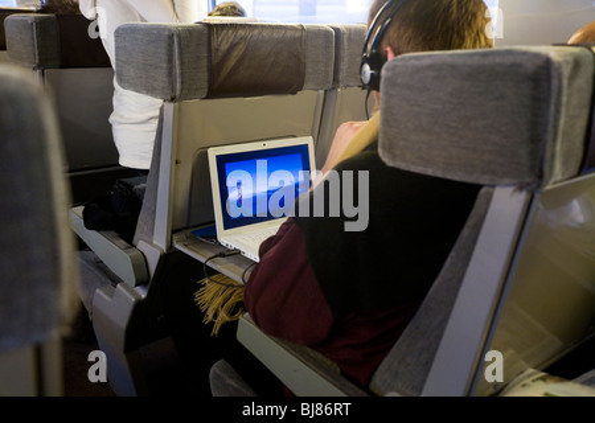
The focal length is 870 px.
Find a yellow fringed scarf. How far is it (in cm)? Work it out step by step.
Location: (220, 300)
Endpoints: (216, 335), (220, 274)
Size in pixels = √((220 - 216)² + (335 - 274)²) = 61 px
Actual size ≈ 15.4 cm
Depth = focal length × actual size / size in pixels = 870 × 15.4 / 61 = 219.6 cm
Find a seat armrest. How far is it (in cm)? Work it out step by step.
Location: (296, 364)
Endpoints: (238, 331), (368, 395)
Size in pixels = √((368 - 238)² + (395 - 331)²) = 145 px
Actual size ≈ 30.1 cm
Depth = focal length × actual size / size in pixels = 870 × 30.1 / 145 = 180.6 cm
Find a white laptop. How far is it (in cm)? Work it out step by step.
Location: (257, 188)
Endpoints: (221, 243), (291, 138)
Size in pixels = √((291 - 221)² + (243 - 138)²) = 126 px
Actual size ≈ 33.2 cm
Depth = focal length × actual size / size in pixels = 870 × 33.2 / 126 = 229.2 cm
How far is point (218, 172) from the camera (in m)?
2.210
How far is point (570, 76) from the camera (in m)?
1.408
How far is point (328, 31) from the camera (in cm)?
238.2
